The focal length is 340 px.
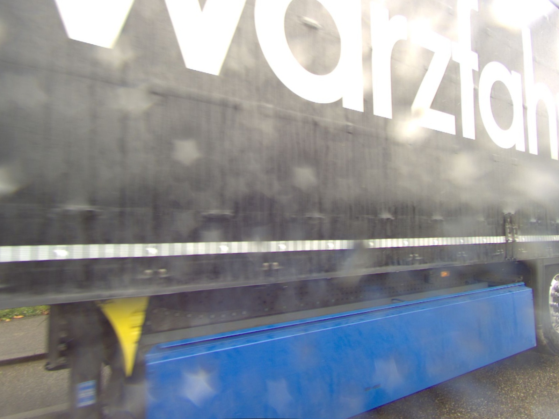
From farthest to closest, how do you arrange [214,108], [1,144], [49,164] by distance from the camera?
[214,108] → [49,164] → [1,144]

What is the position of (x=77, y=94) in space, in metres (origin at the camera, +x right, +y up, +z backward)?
(-0.76, 0.41, -1.26)

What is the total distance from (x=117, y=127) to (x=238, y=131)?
541mm

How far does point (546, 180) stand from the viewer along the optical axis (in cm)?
367

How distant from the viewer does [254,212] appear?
65.9 inches

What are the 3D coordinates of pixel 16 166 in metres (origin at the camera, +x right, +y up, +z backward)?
(-0.86, 0.14, -1.08)

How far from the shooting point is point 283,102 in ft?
5.92

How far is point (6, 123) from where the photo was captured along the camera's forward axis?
3.64 feet

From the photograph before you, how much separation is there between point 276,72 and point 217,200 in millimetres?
718

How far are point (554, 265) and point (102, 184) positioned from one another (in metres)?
4.38

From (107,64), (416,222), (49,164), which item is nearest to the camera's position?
(49,164)

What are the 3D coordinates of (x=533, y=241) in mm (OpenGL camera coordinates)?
(2399, -294, -3373)

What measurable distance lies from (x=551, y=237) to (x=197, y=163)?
11.8 feet

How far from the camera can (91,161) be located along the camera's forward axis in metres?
1.29

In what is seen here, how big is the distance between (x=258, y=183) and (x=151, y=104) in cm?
59

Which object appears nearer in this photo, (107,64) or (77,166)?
(77,166)

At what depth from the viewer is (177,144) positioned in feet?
4.80

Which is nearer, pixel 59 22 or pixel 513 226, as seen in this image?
pixel 59 22

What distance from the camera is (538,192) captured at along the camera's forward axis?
338 centimetres

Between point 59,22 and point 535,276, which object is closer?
point 59,22

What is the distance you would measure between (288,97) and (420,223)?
1278mm

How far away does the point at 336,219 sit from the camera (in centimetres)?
194

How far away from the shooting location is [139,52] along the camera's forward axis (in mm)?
1404
